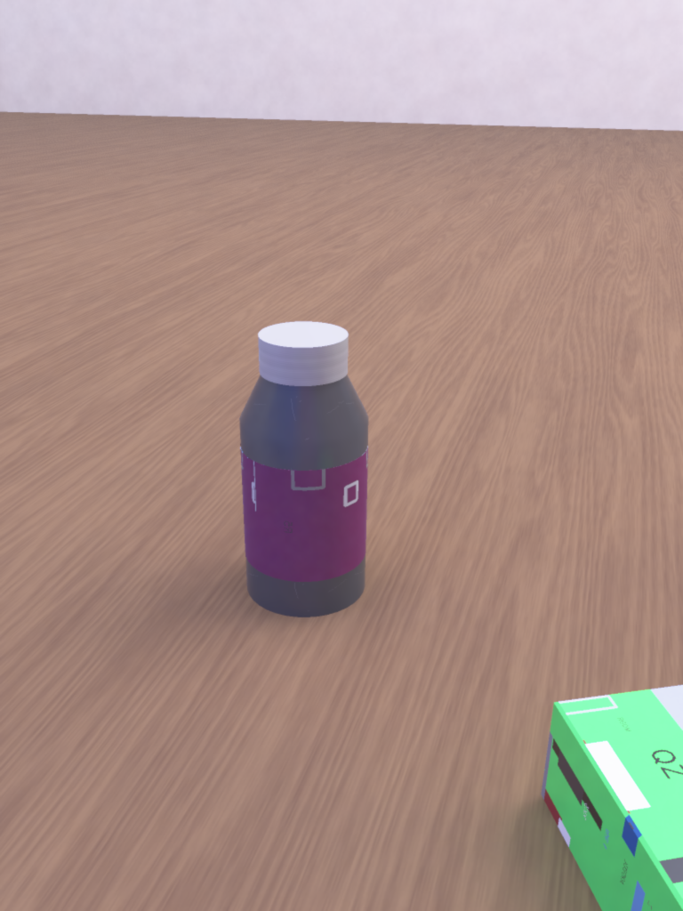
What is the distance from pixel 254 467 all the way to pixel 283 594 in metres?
0.048

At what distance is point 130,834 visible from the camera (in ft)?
0.725

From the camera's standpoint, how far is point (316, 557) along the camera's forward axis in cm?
29.8

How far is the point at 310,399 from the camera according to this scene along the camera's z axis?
0.280 metres

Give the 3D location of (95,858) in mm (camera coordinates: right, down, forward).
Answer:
(-61, 100, 215)

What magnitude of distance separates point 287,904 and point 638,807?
8.4 centimetres

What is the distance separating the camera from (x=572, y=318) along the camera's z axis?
67.1 centimetres

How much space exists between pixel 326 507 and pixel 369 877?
118mm

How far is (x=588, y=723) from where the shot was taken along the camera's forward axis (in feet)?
0.696

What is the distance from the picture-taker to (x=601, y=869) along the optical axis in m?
0.200

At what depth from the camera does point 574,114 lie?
2611 millimetres

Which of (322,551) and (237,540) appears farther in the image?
(237,540)

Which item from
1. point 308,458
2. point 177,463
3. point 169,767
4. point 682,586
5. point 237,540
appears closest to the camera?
point 169,767

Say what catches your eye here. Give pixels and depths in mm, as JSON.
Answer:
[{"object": "bottle", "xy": [304, 473], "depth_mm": 284}]

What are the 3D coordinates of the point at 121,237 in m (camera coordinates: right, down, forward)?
(-0.244, -0.241, 0.957)

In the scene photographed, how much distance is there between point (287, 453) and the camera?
0.282 metres

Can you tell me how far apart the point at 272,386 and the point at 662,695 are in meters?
0.148

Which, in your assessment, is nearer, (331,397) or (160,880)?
(160,880)
